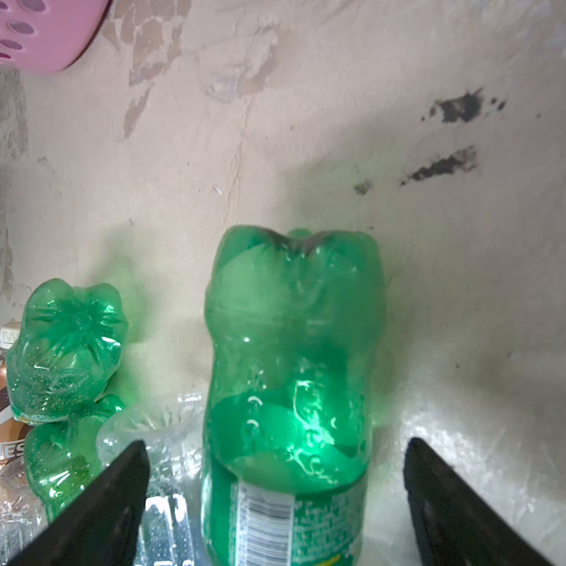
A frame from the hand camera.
[request] So in this frame, is the pink bin located at <33, 36> off to the left or the right of the gripper?
[reply] left
[request] Is the green bottle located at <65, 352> more than 9 centimetres from the gripper's fingertips in a straight line? (Y/N)
[reply] Y
[request] relative to the green bottle, is the pink bin located at <33, 36> down or up in the photo
[reply] up
